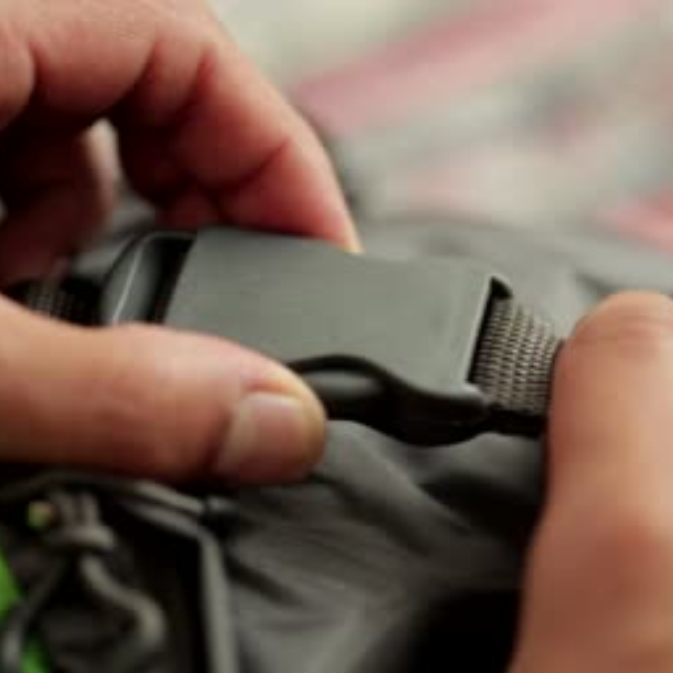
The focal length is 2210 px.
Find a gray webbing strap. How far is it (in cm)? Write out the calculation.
Location: (516, 366)
Opposite edges: (513, 301), (519, 432)
Size in pixels = sqrt((519 - 513)**2 + (432 - 301)**2) = 131 px
Actual size ~ 1.8 cm
Depth = focal length * actual size / size in pixels = 2210 * 1.8 / 131 = 30.4 cm
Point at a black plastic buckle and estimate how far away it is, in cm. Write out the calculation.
Location: (327, 319)
Opposite edges: (122, 261), (469, 366)
Size in pixels = sqrt((469 - 122)**2 + (366 - 261)**2) = 363 px
Actual size ~ 5.0 cm
Depth = focal length * actual size / size in pixels = 2210 * 5.0 / 363 = 30.4 cm
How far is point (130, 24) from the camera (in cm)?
32.4
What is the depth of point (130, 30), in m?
0.324
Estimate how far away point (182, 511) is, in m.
0.278
